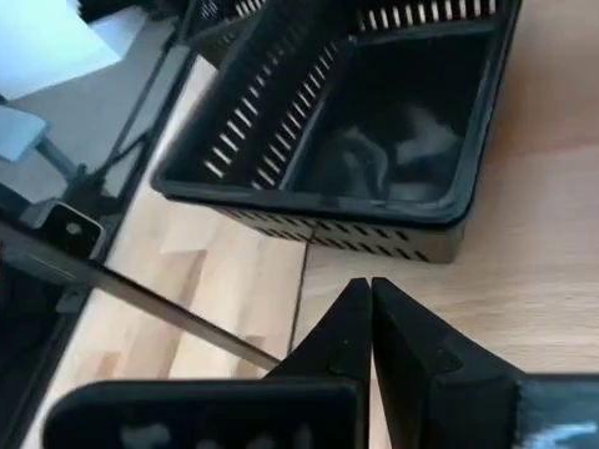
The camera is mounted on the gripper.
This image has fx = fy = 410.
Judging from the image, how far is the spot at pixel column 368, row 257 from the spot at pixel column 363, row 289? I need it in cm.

11.2

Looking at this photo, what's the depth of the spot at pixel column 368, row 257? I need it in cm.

20.5

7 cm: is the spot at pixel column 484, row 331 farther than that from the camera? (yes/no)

yes

